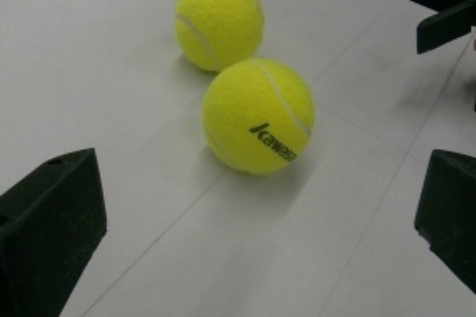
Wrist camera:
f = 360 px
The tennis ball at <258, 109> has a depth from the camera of 182 mm.
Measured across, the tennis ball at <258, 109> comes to 61 mm.
